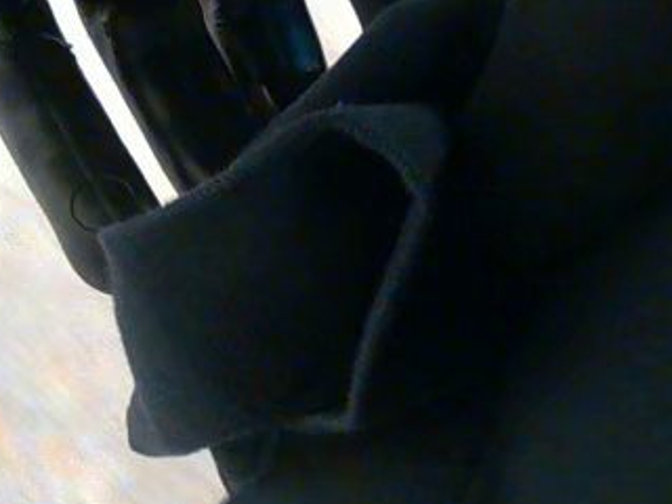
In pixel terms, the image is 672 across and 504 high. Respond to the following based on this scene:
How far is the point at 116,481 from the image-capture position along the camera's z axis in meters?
0.637

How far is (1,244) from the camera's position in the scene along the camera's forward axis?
2.249 ft

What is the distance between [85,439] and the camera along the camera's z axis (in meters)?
0.645

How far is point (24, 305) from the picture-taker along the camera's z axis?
672 mm

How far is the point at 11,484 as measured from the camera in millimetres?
633
